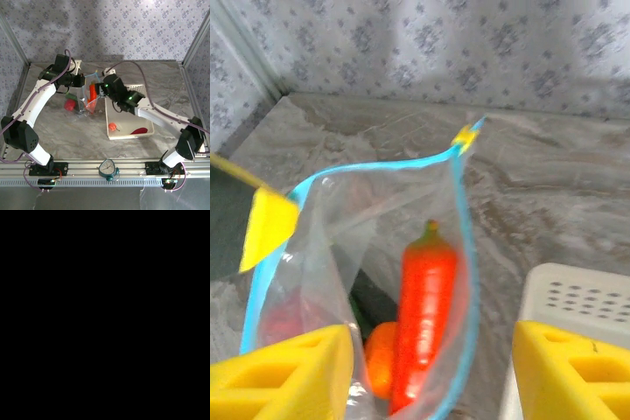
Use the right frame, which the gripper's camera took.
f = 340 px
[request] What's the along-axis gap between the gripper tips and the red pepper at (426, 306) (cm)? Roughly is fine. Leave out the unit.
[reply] 12
